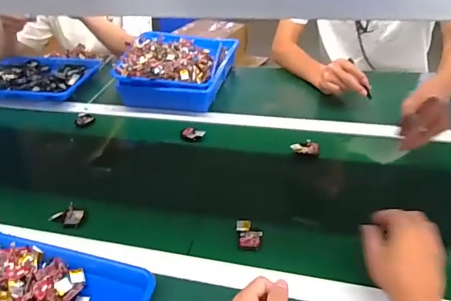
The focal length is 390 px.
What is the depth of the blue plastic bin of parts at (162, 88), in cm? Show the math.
Opposite edges: (116, 67), (227, 77)
Physical size ≈ 30.6 cm
Size in the image = √((227 - 116)² + (77 - 67)²) = 111 px
Depth = focal length · physical size / size in the image = 390 · 30.6 / 111 = 107.5 cm
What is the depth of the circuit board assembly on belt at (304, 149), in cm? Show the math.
Opposite edges: (290, 148), (319, 148)
Physical size ≈ 6.1 cm
Size in the image = 319 - 290 = 29 px
Depth = focal length · physical size / size in the image = 390 · 6.1 / 29 = 82.0 cm
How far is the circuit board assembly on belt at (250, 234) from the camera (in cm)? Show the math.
Opposite edges: (249, 220), (249, 250)
Physical size ≈ 4.9 cm
Size in the image = 250 - 220 = 30 px
Depth = focal length · physical size / size in the image = 390 · 4.9 / 30 = 63.7 cm
